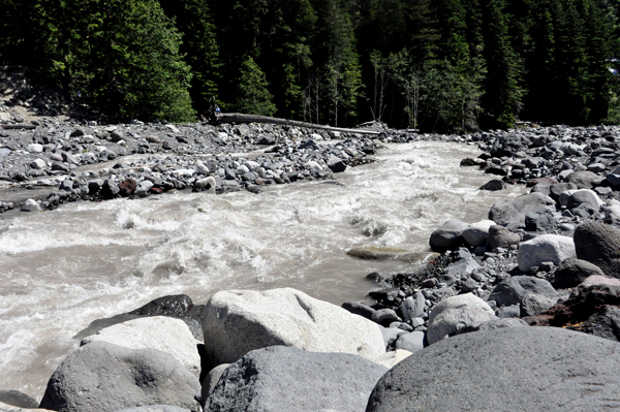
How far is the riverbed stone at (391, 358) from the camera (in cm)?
379.1
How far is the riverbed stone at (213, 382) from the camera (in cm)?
320.5
